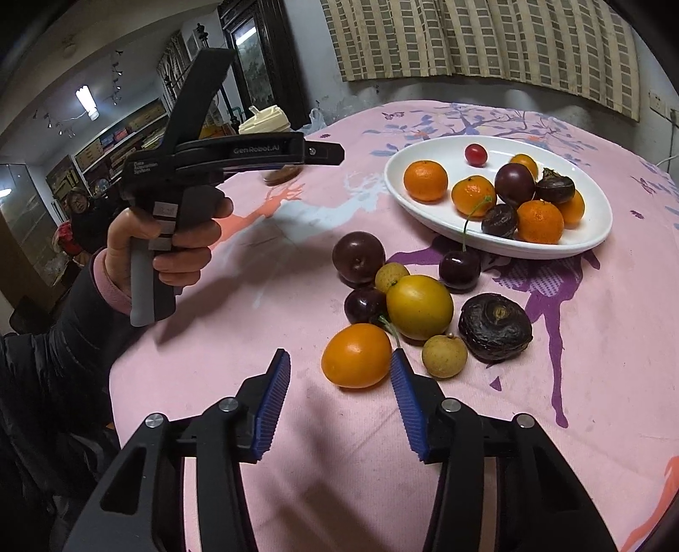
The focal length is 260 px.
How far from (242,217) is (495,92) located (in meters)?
1.125

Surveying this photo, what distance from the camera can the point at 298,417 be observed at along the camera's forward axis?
137mm

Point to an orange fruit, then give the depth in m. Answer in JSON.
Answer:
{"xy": [357, 356], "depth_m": 0.125}

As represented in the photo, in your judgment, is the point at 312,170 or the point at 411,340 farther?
the point at 312,170

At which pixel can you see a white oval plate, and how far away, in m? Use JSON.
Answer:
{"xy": [446, 149], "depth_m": 0.301}

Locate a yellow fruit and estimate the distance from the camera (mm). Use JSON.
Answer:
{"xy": [419, 307], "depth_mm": 136}

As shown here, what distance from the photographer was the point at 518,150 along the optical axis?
0.855 feet

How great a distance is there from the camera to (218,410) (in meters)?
0.070

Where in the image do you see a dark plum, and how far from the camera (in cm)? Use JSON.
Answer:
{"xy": [359, 257], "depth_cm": 17.9}

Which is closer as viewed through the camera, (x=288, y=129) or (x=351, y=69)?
(x=288, y=129)

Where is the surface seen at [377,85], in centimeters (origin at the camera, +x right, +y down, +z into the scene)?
(19.3, -107.5, 105.8)

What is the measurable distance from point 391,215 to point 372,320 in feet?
0.454

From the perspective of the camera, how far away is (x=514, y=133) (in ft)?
1.169

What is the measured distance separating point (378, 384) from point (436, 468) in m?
0.059

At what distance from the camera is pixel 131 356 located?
0.645ft

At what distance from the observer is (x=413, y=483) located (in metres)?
0.098

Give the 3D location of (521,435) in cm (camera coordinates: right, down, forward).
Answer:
(5.6, 4.5, 5.7)

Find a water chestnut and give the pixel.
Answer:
[495,328]

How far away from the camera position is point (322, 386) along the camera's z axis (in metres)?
0.149

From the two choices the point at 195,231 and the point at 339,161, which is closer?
the point at 195,231

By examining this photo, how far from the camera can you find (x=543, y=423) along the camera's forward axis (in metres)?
0.095

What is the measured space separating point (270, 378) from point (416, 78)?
1365 millimetres
